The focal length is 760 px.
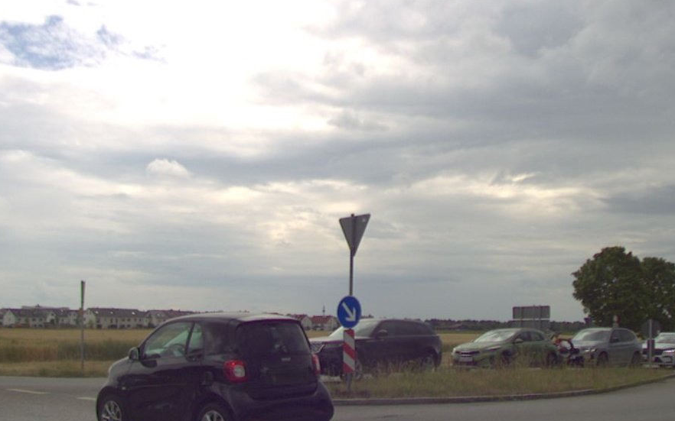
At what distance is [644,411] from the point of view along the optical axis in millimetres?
12482

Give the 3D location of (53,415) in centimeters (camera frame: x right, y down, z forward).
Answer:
(-458, 321, 1188)

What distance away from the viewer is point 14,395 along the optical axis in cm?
1547

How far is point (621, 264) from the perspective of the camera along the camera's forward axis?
5961 cm

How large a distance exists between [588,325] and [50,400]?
41.4m

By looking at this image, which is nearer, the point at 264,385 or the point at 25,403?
the point at 264,385

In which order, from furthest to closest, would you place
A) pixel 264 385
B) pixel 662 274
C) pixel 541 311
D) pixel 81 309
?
1. pixel 662 274
2. pixel 541 311
3. pixel 81 309
4. pixel 264 385

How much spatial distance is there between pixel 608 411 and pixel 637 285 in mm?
49599

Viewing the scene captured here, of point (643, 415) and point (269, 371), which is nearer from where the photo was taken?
point (269, 371)

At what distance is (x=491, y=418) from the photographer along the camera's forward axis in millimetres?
11208

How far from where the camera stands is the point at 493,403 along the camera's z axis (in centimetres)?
1388

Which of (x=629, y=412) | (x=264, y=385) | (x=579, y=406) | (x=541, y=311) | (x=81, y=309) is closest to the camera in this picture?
(x=264, y=385)

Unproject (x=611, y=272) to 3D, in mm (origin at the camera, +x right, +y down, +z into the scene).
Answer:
(20951, 4747, 59385)

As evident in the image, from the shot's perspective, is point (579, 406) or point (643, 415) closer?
point (643, 415)

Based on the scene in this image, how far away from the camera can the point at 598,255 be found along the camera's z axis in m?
60.7

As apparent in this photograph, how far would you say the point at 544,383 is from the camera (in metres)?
15.4

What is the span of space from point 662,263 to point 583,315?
8926 mm

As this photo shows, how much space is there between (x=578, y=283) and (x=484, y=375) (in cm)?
4509

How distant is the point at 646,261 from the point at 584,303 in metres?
8.31

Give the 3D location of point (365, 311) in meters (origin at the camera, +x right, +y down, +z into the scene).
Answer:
(0.50, 1.76, 13.60)

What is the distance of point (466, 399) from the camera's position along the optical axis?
44.9ft

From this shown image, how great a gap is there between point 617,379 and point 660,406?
5346 mm

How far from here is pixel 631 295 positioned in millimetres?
58107
